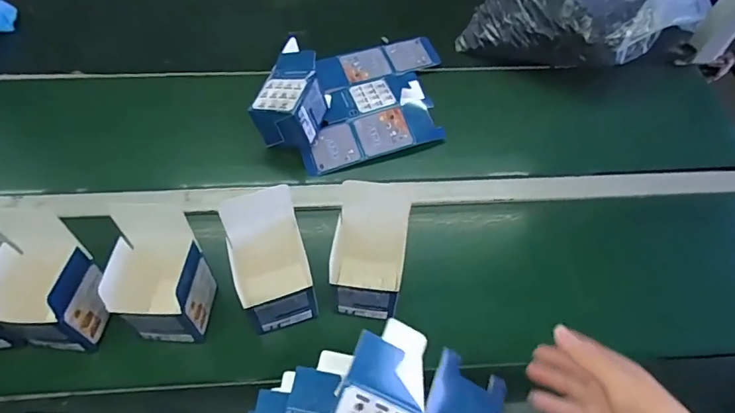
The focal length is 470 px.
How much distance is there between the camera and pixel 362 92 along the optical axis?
0.79 m

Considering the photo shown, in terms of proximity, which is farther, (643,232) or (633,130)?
(633,130)

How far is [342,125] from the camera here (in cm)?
76.2

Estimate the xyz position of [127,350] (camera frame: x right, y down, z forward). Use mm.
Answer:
(-311, 187, 610)

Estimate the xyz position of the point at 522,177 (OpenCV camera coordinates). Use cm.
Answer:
(24.3, -4.5, 73.5)

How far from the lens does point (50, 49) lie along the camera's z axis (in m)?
0.88

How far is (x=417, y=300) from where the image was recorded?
2.302ft

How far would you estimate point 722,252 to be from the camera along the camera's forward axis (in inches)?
27.71

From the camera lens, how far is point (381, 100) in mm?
778

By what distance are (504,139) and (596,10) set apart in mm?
322

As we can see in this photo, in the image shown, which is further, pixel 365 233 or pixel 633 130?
pixel 633 130

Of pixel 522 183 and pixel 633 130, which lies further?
pixel 633 130

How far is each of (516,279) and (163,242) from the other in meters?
0.49

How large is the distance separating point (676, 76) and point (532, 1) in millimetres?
326

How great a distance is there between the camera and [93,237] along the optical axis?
0.55 m

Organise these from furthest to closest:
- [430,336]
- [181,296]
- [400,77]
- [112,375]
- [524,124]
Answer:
1. [524,124]
2. [400,77]
3. [430,336]
4. [112,375]
5. [181,296]

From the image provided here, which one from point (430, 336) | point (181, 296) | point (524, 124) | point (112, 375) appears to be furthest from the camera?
point (524, 124)

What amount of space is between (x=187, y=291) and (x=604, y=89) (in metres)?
0.83

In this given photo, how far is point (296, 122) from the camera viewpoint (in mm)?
695

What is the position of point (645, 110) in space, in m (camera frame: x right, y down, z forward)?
(0.522, -0.180, 0.884)

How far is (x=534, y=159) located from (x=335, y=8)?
1.720ft

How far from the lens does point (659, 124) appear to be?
0.87 metres

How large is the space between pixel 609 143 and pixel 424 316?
530 mm
